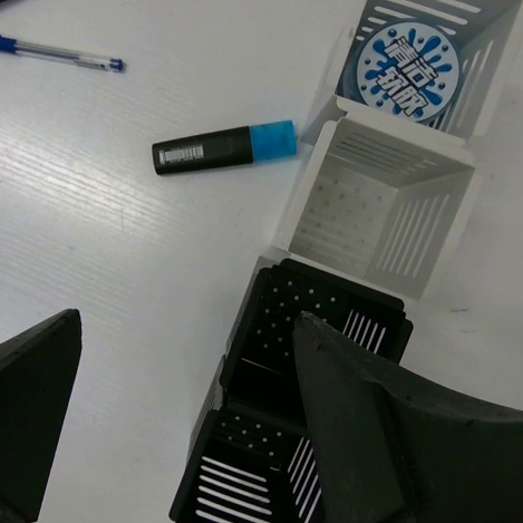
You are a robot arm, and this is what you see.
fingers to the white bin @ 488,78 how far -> ~207mm.
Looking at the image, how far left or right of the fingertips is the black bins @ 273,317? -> Right: 59mm.
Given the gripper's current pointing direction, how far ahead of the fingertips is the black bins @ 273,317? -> ~104mm.
